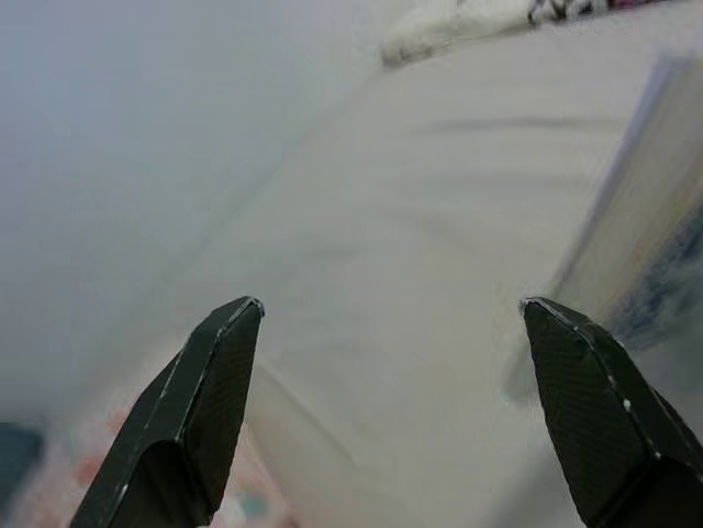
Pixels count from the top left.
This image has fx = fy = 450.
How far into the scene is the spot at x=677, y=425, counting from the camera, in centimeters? 6.8 centimeters
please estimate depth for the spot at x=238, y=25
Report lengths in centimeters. 84.2 centimeters
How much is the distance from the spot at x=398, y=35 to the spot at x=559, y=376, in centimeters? 94.4 centimeters
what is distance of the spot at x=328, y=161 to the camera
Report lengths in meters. 0.780 meters
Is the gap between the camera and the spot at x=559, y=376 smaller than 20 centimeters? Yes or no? yes
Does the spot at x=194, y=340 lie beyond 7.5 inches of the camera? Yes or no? no
